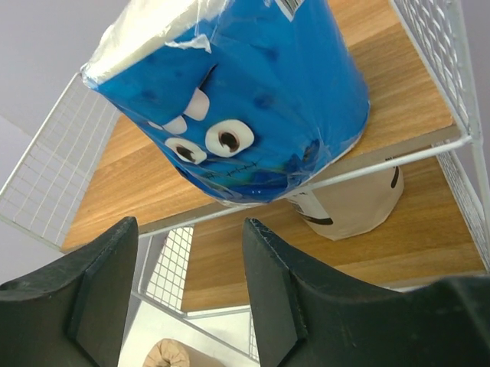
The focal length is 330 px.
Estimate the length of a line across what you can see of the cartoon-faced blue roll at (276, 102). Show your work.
Physical span: about 12.5 cm
Endpoints: (111, 102), (370, 102)
Span in pixels = 370 - 111 = 259 px
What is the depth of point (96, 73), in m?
0.137
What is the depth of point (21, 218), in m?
0.281
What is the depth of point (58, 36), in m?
0.444
